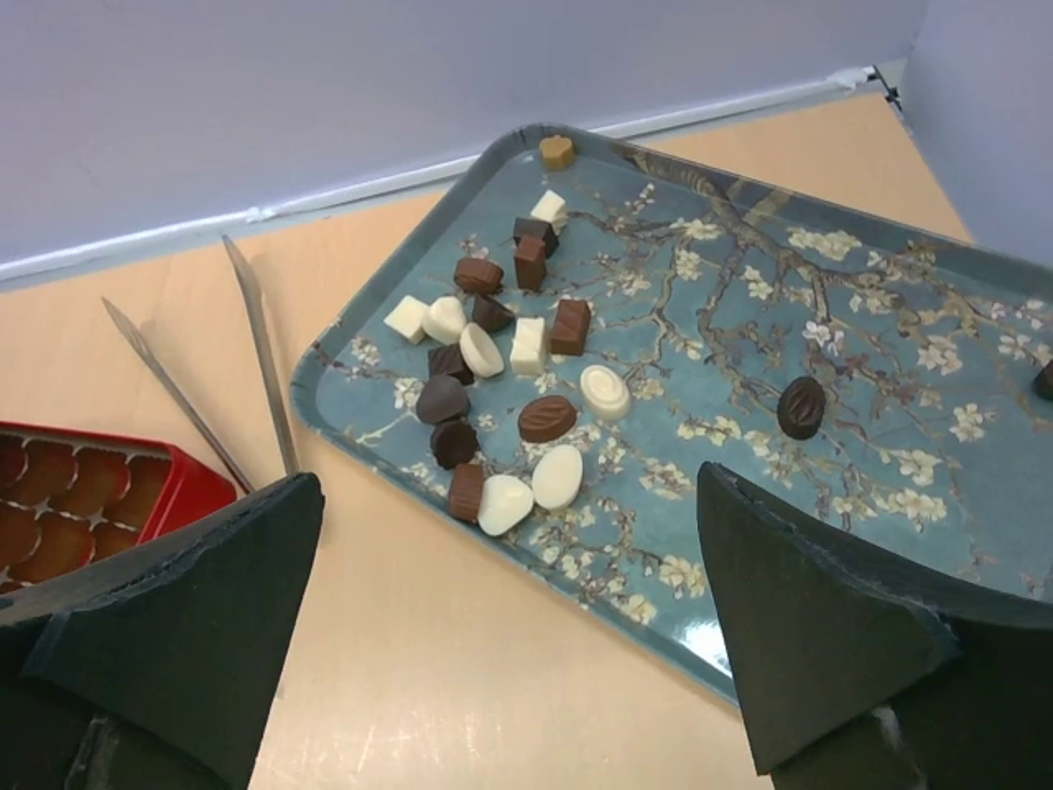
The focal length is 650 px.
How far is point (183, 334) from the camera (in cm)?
50.8
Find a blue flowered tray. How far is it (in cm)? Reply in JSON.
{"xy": [729, 287], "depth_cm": 42.0}
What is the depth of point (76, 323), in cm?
54.2
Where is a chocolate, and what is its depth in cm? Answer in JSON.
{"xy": [802, 404], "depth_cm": 35.5}
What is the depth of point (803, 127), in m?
0.488
